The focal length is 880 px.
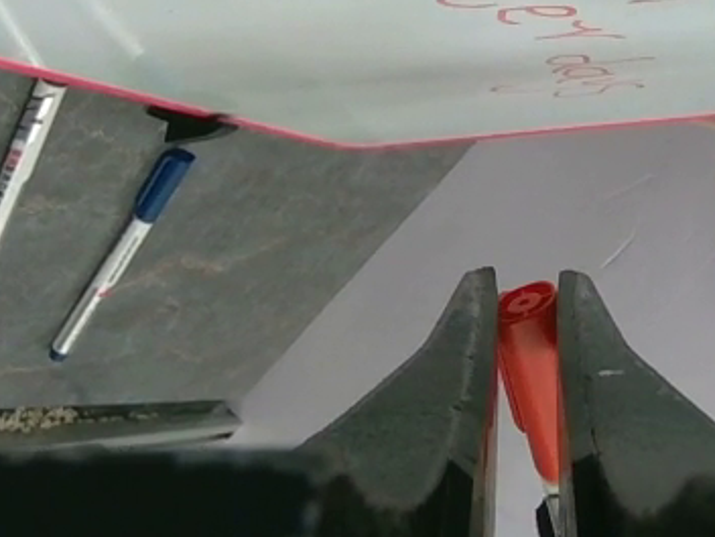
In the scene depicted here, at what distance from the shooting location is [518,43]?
29.1cm

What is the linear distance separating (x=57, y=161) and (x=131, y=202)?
6.7 centimetres

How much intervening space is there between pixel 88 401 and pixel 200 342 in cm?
9.1

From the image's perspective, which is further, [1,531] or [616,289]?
[616,289]

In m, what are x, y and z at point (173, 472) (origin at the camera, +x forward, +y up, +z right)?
(0.039, -0.008, -0.007)

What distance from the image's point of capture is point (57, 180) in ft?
1.36

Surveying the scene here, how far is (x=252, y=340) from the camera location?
0.75 metres

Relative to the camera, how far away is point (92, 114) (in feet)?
1.31

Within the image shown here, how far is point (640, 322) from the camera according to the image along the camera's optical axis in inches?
30.80

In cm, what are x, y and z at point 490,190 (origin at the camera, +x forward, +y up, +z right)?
(83.3, 7.5, 12.8)

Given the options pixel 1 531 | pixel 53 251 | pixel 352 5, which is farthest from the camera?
pixel 53 251

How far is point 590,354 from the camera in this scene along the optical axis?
0.10 m

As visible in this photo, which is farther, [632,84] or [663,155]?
[663,155]

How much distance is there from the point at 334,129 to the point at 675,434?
395 millimetres

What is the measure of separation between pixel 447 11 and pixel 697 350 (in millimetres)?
602

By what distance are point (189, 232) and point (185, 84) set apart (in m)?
0.20

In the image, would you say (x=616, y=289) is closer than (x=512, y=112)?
No

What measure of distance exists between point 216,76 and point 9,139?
0.09 metres

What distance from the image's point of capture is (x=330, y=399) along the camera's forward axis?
86.2cm

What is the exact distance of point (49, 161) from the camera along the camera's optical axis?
40.4 centimetres

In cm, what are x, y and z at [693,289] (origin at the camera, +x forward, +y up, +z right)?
(77.0, -2.1, 30.6)

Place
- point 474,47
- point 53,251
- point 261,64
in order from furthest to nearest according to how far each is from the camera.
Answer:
1. point 53,251
2. point 261,64
3. point 474,47

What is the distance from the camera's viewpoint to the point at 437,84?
1.171ft
